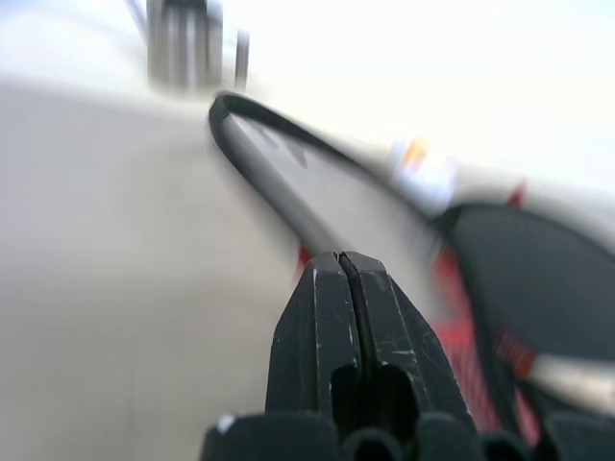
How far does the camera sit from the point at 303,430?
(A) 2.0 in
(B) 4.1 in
(A) 2.0 in
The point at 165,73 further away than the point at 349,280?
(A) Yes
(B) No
(A) Yes
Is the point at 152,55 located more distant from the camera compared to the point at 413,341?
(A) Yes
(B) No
(A) Yes
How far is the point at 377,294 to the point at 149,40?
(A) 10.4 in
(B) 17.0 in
(B) 17.0 in
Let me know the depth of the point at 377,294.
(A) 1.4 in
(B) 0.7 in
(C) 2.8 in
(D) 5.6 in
(C) 2.8 in
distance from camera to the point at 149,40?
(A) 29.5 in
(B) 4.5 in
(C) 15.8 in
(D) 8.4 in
(C) 15.8 in
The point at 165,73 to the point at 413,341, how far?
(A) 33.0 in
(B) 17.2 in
(B) 17.2 in
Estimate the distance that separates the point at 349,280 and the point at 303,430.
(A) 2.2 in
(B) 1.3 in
(B) 1.3 in
